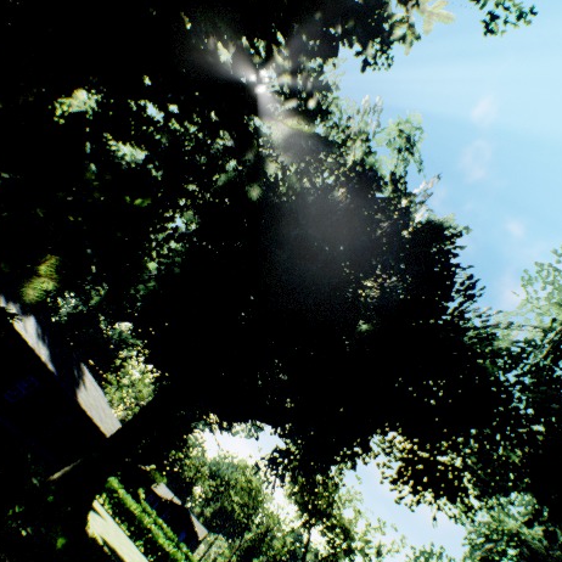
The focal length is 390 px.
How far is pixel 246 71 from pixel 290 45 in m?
1.30

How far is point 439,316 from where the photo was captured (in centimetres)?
2179

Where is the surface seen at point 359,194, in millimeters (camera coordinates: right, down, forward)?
(4231, -4710, 22033)

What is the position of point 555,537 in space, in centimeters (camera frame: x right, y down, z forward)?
(1112, 1043, 1582)

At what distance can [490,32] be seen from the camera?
19.6 feet

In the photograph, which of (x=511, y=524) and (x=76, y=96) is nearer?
(x=76, y=96)

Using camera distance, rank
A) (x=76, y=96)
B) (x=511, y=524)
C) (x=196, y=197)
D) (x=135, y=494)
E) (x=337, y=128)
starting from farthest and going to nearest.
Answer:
1. (x=135, y=494)
2. (x=511, y=524)
3. (x=337, y=128)
4. (x=196, y=197)
5. (x=76, y=96)

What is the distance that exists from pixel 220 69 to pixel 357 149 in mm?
21749

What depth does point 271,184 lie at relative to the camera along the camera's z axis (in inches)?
870

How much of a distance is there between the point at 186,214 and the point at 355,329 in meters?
11.4

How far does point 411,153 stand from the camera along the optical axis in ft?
77.9

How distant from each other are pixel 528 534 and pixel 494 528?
6.36 ft

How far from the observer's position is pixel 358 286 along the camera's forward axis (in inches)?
841

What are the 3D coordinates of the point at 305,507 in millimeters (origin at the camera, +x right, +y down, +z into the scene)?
(2791, 25849, 42821)

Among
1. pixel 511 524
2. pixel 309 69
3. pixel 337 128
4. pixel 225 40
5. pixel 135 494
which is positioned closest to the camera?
pixel 225 40

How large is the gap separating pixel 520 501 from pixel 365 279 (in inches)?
654

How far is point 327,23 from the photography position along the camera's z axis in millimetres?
7234

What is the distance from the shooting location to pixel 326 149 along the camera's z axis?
4635 mm

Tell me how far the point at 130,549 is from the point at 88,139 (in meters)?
33.2

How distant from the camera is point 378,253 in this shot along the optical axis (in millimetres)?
21988

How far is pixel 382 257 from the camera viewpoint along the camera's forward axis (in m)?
23.2

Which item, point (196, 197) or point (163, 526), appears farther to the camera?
point (163, 526)

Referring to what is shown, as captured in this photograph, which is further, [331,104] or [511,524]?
[511,524]
